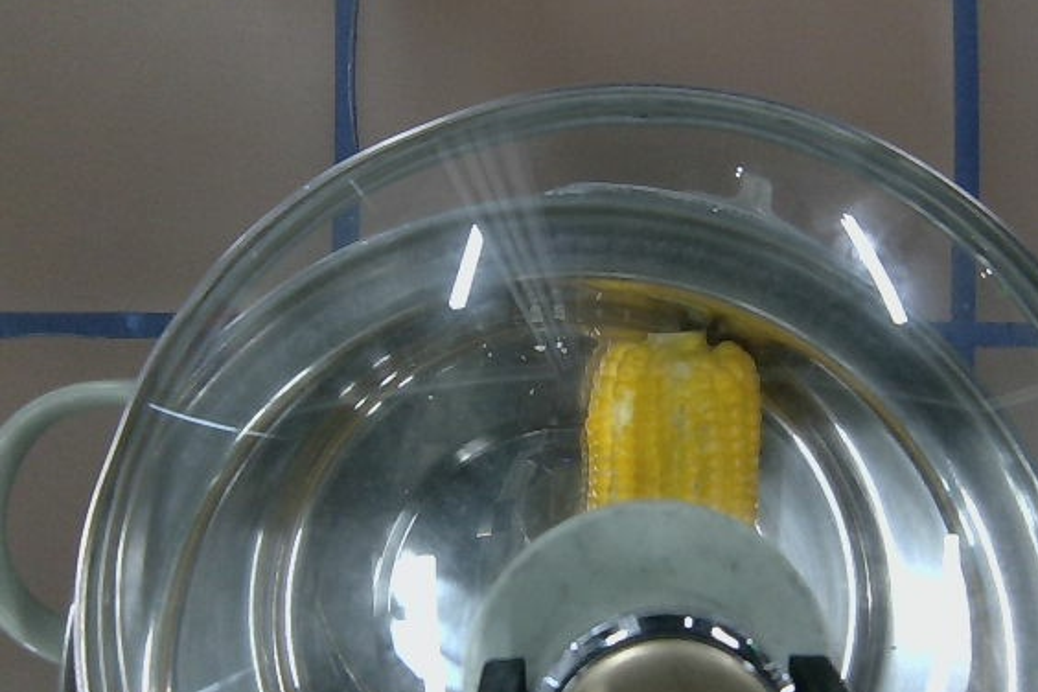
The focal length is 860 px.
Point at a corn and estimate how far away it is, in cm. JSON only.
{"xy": [670, 426], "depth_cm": 23.0}
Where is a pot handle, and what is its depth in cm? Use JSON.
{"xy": [39, 508], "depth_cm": 31.9}
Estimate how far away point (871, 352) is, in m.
0.22
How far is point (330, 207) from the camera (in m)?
0.20
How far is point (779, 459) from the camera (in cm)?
27.1
